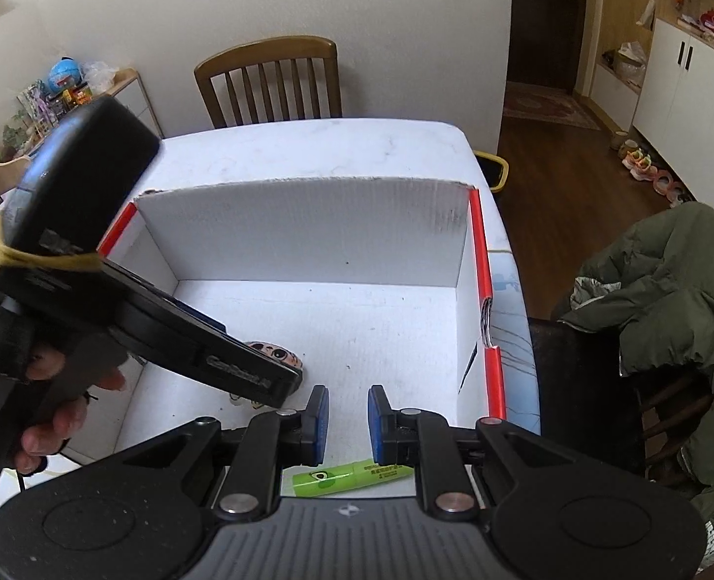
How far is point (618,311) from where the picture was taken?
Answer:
19.9 inches
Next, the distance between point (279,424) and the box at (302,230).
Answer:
8.2 inches
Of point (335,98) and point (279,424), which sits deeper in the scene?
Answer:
point (335,98)
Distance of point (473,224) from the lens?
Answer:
8.4 inches
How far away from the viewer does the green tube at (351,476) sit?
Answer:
8.2 inches
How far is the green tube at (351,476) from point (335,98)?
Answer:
41.0 inches
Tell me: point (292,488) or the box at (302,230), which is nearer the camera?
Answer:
point (292,488)
